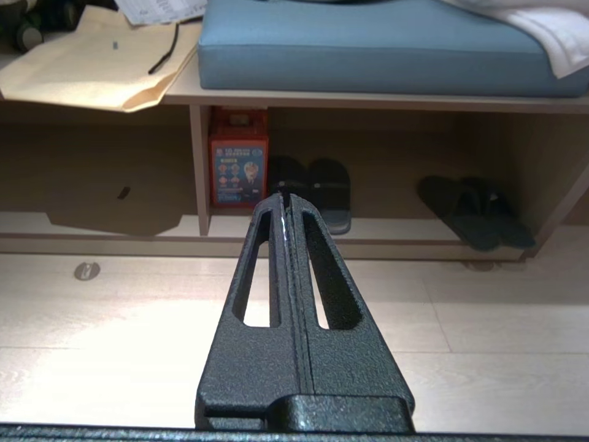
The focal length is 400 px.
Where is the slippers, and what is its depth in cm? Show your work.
Location: (475, 212)
Edge pixels: (439, 175), (514, 247)
Span in pixels = sqrt((514 - 439)**2 + (247 - 175)**2) = 104 px
Actual span ~ 26.5 cm
Depth = focal length * actual span / span in pixels = 400 * 26.5 / 104 = 101.9 cm
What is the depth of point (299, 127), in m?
1.28
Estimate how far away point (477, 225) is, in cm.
95.5
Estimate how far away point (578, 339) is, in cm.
85.3
